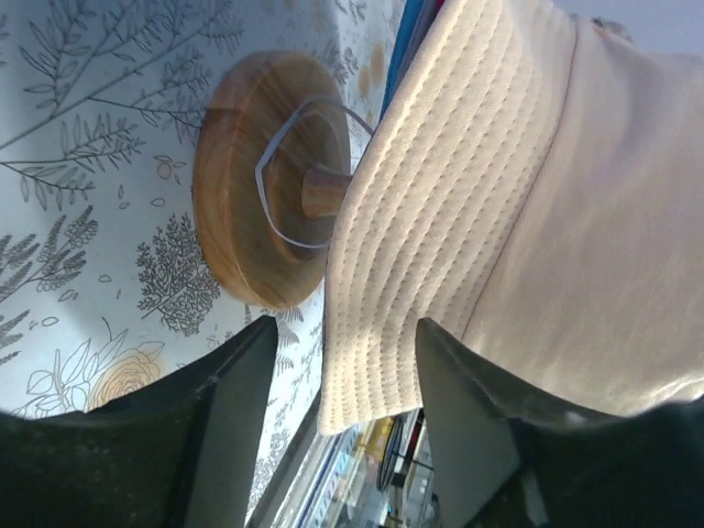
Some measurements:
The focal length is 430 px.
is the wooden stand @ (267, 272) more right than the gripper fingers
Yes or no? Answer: no
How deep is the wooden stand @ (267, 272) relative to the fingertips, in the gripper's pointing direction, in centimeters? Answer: about 7.1 centimeters
